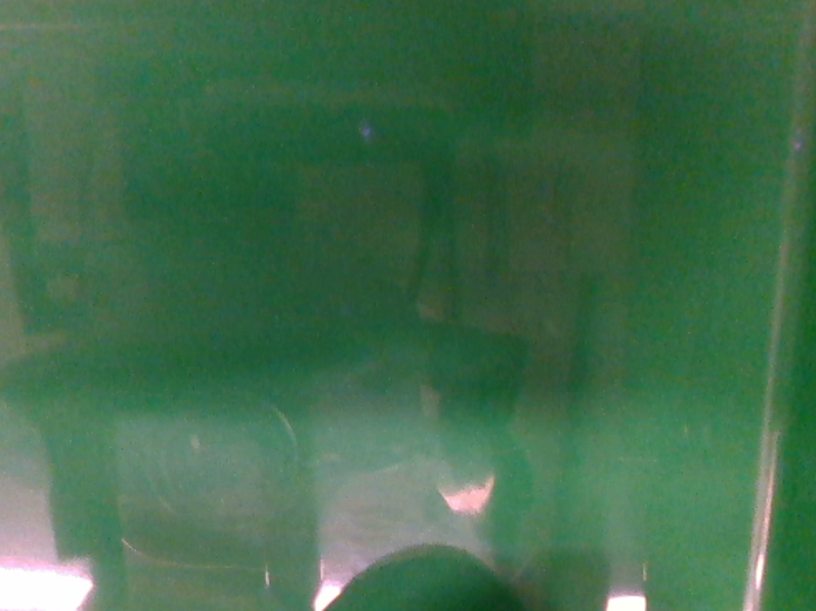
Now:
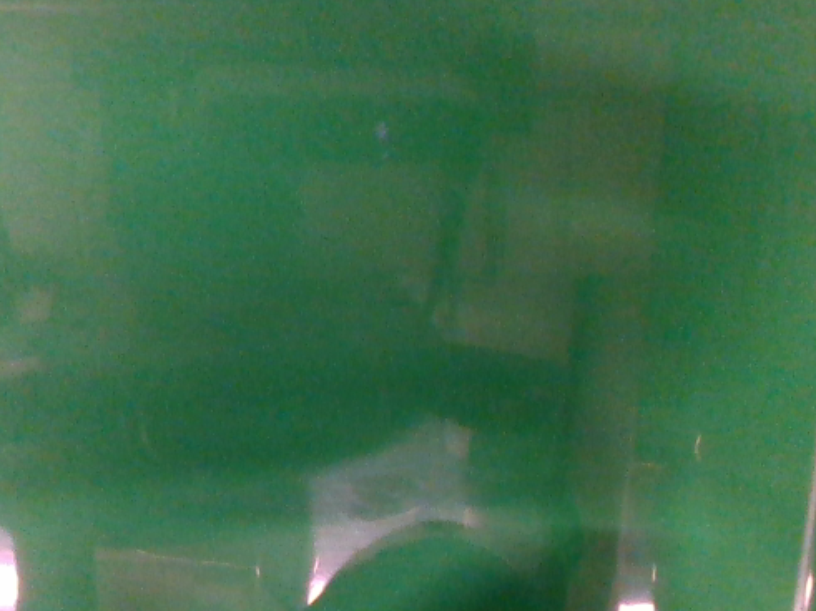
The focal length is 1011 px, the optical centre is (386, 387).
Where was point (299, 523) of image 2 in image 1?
[303, 550]
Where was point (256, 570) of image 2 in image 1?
[266, 592]
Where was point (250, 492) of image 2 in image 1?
[259, 524]
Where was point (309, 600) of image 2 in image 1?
out of view
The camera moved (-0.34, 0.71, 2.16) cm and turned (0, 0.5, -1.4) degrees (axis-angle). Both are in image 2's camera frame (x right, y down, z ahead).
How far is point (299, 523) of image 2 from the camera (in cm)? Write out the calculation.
Match in image 1: (303, 550)
Lens distortion: small
Corrected for the turn = (303, 550) rotated by (0, -0.5, 1.4) degrees = (290, 548)
Disparity in y = 548 - 523 = 25 px
Pixels from centre = 548 - 387 = 161 px
Depth = (focal length * move down - pixels from centre * move ahead) / disparity = (1011 * 0.71 - 161 * 2.16) / 25 = (717.81 - 347.76) / 25 = 370.05 / 25 = 14.8 cm
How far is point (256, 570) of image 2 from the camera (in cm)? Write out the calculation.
Match in image 1: (266, 592)
Lens distortion: small
Corrected for the turn = (266, 592) rotated by (0, -0.5, 1.4) degrees = (252, 589)
Disparity in y = 589 - 570 = 19 px
Pixels from centre = 589 - 387 = 202 px
Depth = (focal length * move down - pixels from centre * move ahead) / disparity = (1011 * 0.71 - 202 * 2.16) / 19 = (717.81 - 436.32) / 19 = 281.49 / 19 = 14.8 cm
